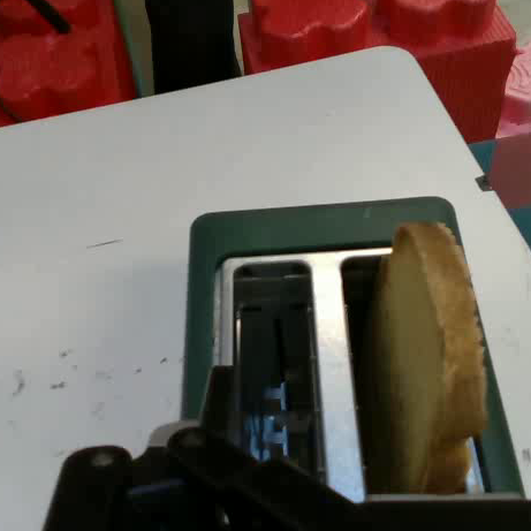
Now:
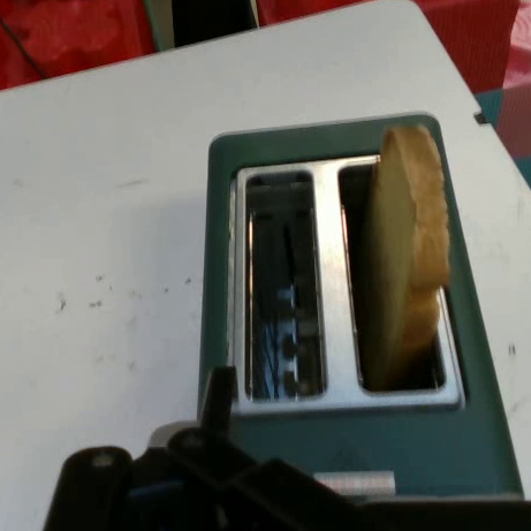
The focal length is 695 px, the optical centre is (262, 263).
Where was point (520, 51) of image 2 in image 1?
[513, 100]
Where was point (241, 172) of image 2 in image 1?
[228, 262]
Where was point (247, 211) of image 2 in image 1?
[234, 306]
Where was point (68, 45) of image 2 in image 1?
[40, 85]
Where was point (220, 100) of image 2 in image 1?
[203, 153]
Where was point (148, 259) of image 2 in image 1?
[118, 333]
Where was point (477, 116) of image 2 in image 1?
[479, 180]
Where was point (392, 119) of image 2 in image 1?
[399, 202]
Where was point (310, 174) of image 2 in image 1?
[308, 266]
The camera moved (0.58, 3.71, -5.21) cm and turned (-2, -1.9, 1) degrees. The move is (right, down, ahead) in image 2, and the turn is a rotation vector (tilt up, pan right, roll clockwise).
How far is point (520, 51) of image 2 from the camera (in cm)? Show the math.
In image 1: (513, 100)
Lens distortion: small
Corrected for the turn = (513, 100) rotated by (2, 1.9, -1) degrees = (539, 67)
Disparity in x = 539 - 520 = 19 px
Pixels from centre = 539 - 262 = 277 px
Depth = (focal length * move right - pixels from centre * move ahead) / disparity = (695 * 0.58 - 277 * (-5.21)) / 19 = (403.1 - (-1443.17)) / 19 = 1846.27 / 19 = 97.2 cm
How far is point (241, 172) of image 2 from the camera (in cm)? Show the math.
In image 1: (228, 262)
Lens distortion: small
Corrected for the turn = (228, 262) rotated by (2, 1.9, -1) degrees = (251, 238)
Disparity in y = 238 - 172 = 66 px
Pixels from centre = 238 - 263 = -25 px
Depth = (focal length * move down - pixels from centre * move ahead) / disparity = (695 * 3.71 - (-25) * (-5.21)) / 66 = (2578.45 - 130.25) / 66 = 2448.2 / 66 = 37.1 cm
